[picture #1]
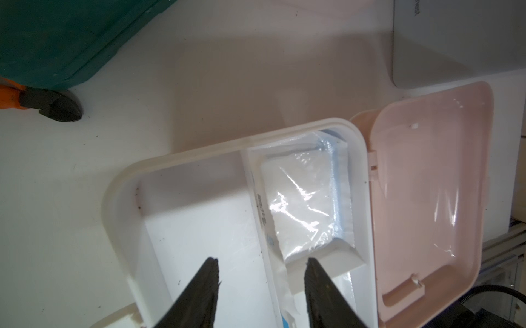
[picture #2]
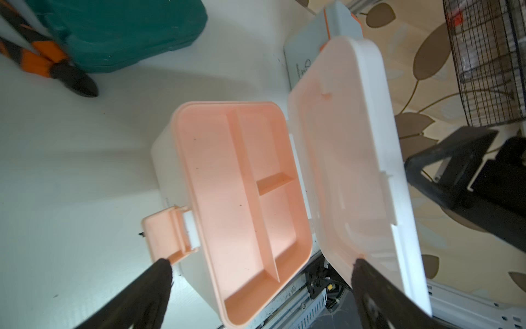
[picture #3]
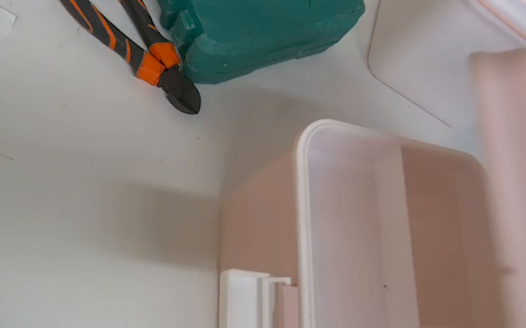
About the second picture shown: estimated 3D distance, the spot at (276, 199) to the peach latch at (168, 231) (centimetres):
14.5
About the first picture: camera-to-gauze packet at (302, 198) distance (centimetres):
14.0
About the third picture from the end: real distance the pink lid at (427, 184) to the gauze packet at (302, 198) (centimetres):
13.4
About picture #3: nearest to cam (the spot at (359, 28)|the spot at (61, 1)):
spot at (61, 1)
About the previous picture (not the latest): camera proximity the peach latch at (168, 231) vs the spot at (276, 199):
peach latch at (168, 231)
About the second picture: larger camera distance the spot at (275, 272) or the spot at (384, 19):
spot at (384, 19)
